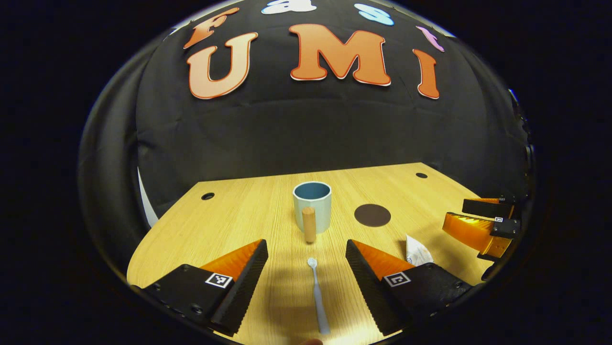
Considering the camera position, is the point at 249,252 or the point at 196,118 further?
the point at 196,118

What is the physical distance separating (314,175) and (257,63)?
0.543 metres

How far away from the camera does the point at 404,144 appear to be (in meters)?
0.584

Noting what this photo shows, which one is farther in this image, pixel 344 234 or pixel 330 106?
pixel 330 106

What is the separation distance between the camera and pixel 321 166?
0.640m

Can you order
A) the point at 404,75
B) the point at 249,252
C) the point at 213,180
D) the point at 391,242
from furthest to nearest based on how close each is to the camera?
the point at 213,180
the point at 404,75
the point at 391,242
the point at 249,252

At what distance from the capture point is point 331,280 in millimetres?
181

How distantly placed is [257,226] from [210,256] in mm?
138

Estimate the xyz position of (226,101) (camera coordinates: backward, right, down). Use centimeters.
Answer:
(-46.9, -30.3, -31.8)

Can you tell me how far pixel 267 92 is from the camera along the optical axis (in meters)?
0.467

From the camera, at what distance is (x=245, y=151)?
586mm

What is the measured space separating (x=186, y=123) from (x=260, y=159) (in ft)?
1.345

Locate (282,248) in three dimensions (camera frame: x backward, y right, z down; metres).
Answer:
(-0.257, -0.044, 0.158)

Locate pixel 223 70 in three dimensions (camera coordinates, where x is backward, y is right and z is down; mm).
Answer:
(-383, -314, -450)

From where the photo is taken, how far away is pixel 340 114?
1.739ft

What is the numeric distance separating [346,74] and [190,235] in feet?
2.473

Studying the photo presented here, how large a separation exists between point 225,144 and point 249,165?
14.7 centimetres

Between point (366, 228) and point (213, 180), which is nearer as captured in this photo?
point (366, 228)

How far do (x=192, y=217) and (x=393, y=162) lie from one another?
0.823 metres

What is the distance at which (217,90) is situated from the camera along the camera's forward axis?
0.427m

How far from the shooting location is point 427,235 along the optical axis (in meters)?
0.220

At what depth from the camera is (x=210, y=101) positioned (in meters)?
0.456

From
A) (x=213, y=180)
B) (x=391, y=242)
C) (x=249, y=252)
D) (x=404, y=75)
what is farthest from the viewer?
(x=213, y=180)
